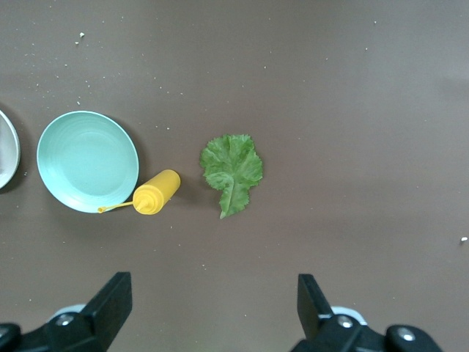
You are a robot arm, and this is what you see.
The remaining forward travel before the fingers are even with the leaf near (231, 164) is 39.1 centimeters.
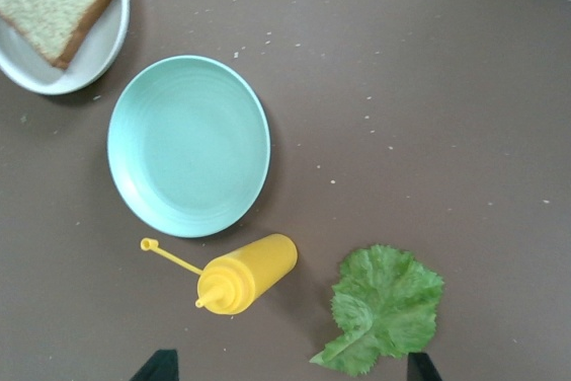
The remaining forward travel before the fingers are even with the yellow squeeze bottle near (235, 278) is 13.8 centimeters.
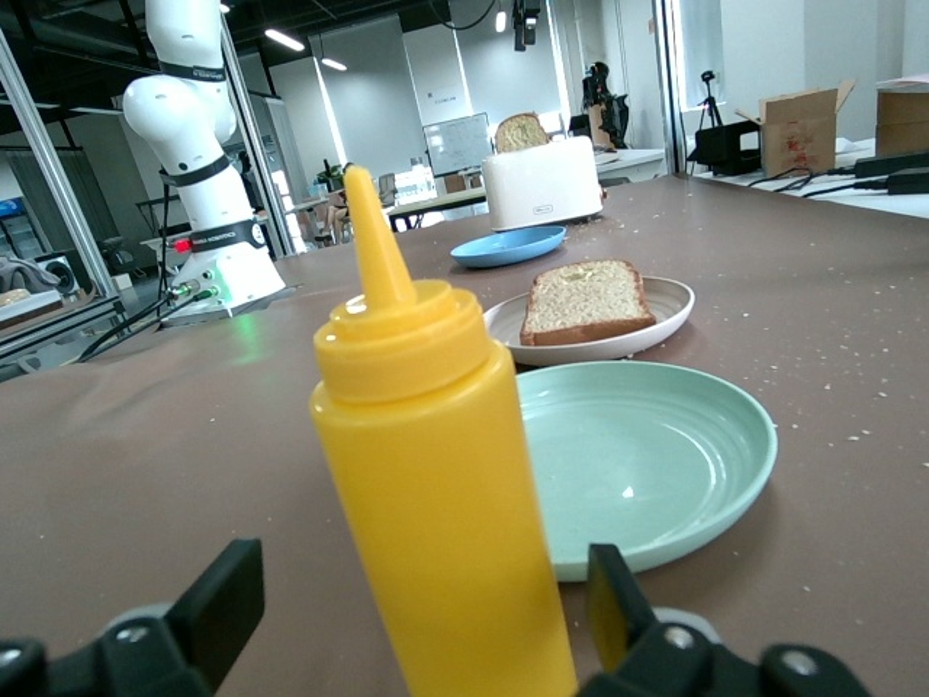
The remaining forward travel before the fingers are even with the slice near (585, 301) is 36.4 centimeters.
